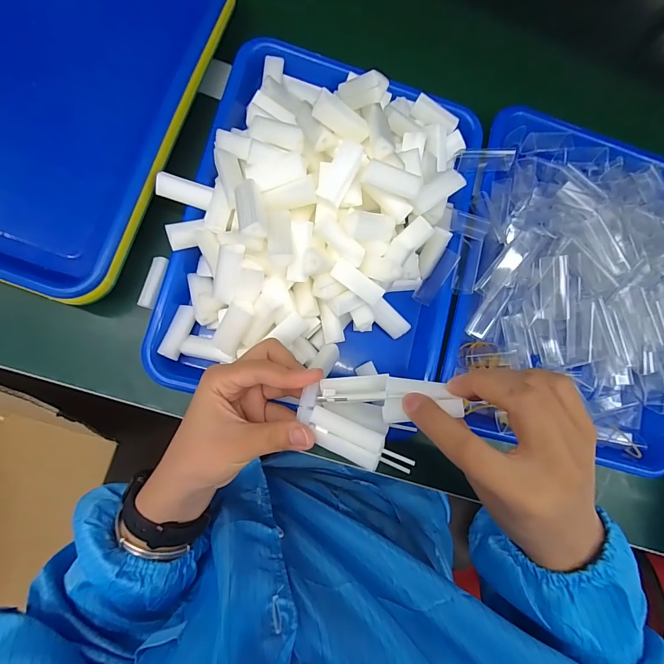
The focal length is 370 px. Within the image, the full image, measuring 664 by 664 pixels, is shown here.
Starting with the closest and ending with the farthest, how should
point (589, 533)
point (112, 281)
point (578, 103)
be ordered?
point (589, 533), point (112, 281), point (578, 103)

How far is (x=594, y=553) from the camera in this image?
22.0cm

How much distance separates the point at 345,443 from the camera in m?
0.222

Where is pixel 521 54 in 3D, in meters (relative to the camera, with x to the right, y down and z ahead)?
(0.401, -0.587, 0.785)

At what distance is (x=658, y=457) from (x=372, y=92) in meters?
0.426

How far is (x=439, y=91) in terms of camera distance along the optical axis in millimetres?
905

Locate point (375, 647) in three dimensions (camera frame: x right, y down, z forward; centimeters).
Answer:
(2.7, 19.3, 22.8)

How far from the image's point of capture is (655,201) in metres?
0.344

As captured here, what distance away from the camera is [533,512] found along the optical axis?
0.180 metres

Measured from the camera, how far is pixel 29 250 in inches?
11.98

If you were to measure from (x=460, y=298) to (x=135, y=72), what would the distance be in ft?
1.163

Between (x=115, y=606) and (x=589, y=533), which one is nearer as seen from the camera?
(x=589, y=533)

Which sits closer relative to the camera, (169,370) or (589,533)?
(589,533)

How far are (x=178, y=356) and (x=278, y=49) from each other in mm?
298

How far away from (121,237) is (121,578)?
247 mm

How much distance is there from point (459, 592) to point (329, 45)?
3.560ft

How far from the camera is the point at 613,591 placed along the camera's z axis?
0.718 ft

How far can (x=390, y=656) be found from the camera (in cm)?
22.6

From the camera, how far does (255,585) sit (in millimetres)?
234

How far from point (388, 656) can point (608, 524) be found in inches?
6.20

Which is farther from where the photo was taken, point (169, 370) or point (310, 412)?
point (169, 370)

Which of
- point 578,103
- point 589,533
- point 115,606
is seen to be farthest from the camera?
point 578,103

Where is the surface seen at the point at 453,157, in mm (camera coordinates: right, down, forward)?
(119, -172, 364)
